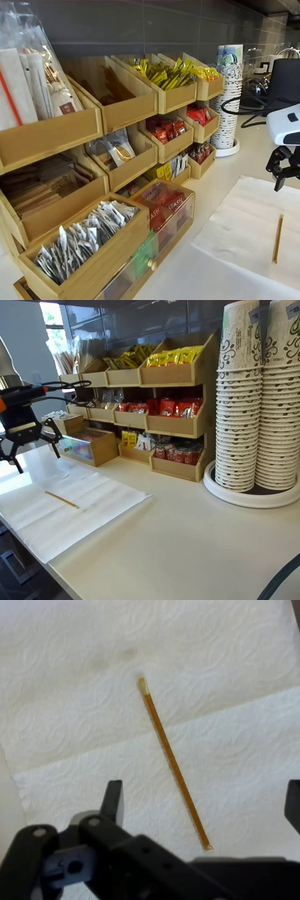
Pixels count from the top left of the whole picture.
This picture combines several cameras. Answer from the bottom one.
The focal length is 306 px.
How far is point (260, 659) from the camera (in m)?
0.254
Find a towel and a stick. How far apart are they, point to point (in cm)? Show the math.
Towel: pixel (67, 725), depth ≈ 27.9 cm
Stick: pixel (175, 764), depth ≈ 26.7 cm
Gap across the image ≈ 10.3 cm
Depth gap = 27.9 - 26.7 = 1.2 cm
Distance = √(gap across the image² + depth gap²) = √(10.3² + 1.2²) = 10.4 cm
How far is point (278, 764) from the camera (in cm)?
25.8
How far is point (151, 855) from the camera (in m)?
0.089
